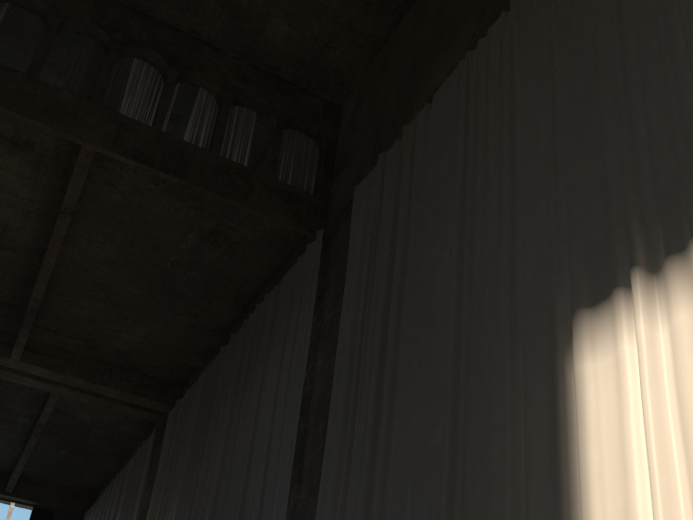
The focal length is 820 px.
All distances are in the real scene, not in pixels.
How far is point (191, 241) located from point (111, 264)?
5.80 feet

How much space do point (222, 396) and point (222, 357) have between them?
43.4 inches

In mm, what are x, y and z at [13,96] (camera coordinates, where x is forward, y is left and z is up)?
(11066, 4353, 2114)

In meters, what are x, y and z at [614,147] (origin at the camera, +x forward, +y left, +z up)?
(6.17, -1.97, 0.82)

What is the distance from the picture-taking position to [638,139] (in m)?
5.96

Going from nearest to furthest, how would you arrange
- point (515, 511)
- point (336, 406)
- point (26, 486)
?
point (515, 511) < point (336, 406) < point (26, 486)

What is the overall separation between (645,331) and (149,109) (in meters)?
9.28

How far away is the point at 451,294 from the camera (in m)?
7.49

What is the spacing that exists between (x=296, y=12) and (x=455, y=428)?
801cm

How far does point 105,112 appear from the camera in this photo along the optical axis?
11.6 meters

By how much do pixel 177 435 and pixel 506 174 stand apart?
10.9 metres

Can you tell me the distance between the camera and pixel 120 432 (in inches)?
808

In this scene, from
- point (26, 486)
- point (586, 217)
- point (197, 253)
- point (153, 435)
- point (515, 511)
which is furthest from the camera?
point (26, 486)

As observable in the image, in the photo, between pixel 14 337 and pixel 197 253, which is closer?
pixel 197 253

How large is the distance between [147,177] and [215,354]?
4854 mm

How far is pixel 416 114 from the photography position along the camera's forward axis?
10.7 m

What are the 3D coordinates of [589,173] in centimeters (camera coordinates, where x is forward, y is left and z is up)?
(633, -184, 65)

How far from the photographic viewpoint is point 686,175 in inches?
207

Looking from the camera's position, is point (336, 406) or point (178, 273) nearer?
point (336, 406)

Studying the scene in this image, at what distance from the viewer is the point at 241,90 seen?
516 inches

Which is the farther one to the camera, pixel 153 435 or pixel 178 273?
pixel 153 435

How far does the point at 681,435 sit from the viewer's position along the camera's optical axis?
14.8 feet

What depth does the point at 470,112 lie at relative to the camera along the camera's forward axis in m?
8.67
